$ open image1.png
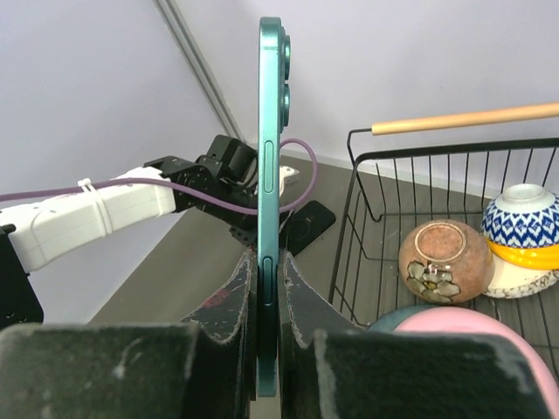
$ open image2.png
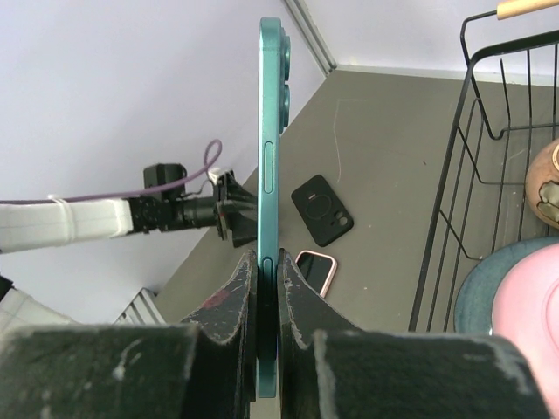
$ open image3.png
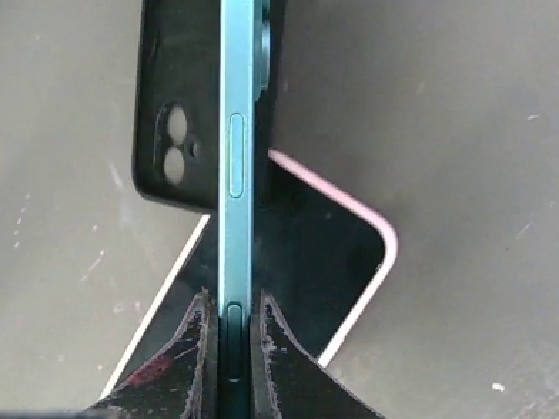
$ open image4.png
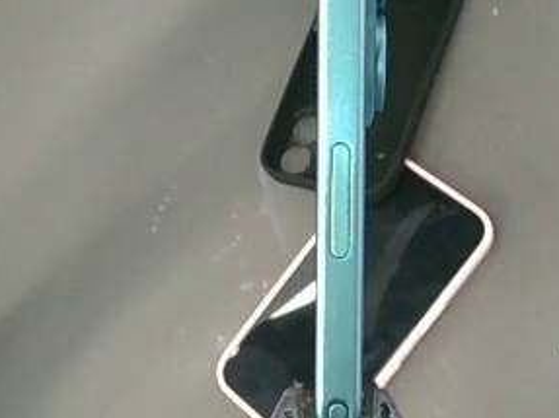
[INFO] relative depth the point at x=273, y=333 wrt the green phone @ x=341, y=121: 27.3 cm.
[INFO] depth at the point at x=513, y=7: 40.6 cm.
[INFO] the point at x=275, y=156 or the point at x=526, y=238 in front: The point at x=526, y=238.
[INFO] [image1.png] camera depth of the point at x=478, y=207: 59.6 cm.
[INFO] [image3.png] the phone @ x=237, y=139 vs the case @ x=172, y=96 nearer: The phone.
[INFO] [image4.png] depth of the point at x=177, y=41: 47.4 cm.
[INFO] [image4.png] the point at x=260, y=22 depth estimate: 45.8 cm.
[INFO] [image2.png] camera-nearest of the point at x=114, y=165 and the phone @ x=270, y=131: The phone @ x=270, y=131.
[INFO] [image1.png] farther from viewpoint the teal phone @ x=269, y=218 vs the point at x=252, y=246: The point at x=252, y=246.
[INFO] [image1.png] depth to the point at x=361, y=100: 64.2 cm.
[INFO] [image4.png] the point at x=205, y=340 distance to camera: 41.1 cm.
